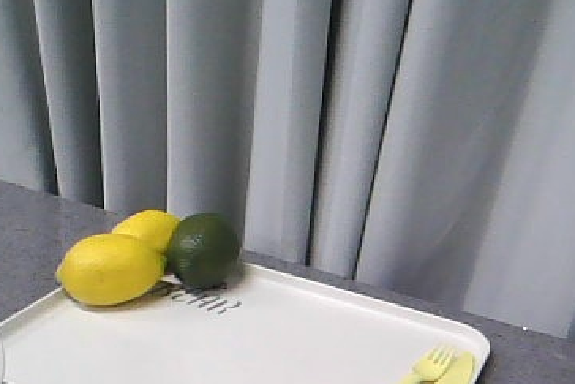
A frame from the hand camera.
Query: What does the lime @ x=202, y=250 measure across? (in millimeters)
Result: My estimate is 66 mm.
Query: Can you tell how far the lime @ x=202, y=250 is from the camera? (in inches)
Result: Close to 27.9 in.
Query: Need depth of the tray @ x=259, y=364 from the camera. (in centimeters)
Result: 64.2 cm, roughly.
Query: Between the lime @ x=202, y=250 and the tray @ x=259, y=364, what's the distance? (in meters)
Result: Somewhere around 0.130 m.
